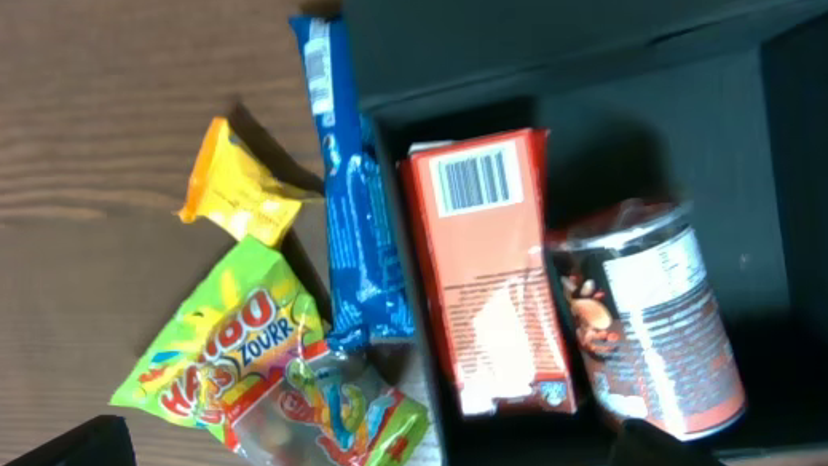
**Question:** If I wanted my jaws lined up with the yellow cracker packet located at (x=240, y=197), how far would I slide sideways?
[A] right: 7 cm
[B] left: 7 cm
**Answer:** [B]

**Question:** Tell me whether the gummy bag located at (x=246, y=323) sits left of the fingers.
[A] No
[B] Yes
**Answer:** [B]

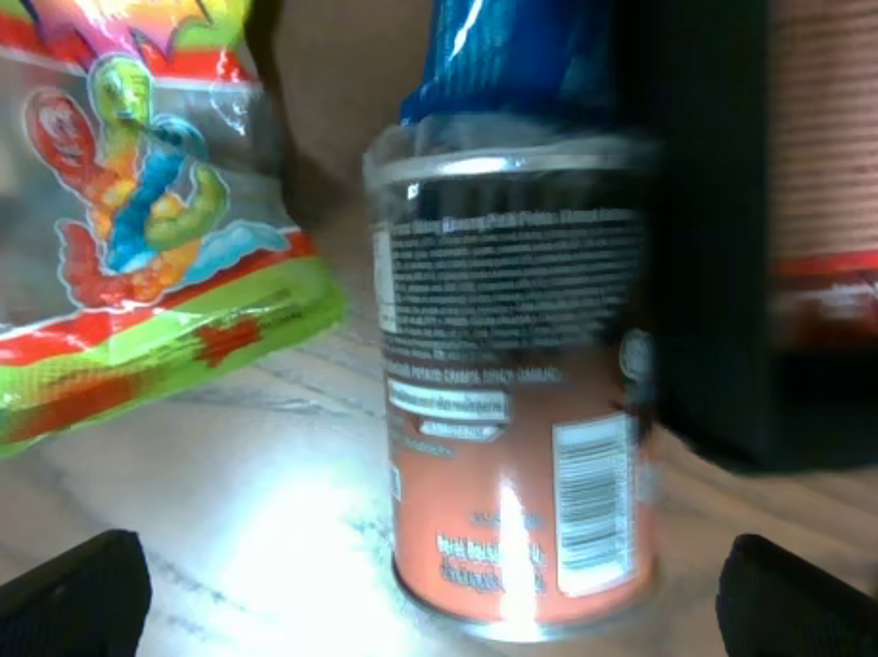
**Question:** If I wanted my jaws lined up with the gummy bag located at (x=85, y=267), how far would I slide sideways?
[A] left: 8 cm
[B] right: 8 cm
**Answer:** [A]

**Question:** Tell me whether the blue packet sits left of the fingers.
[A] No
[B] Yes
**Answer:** [A]

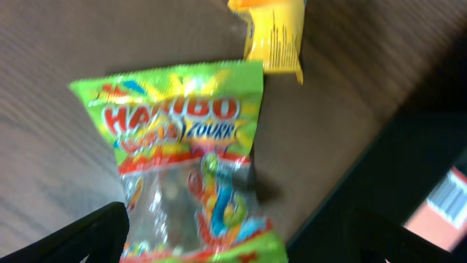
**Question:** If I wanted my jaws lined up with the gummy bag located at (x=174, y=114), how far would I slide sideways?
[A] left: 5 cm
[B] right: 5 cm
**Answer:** [A]

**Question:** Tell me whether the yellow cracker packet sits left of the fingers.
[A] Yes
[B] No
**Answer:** [B]

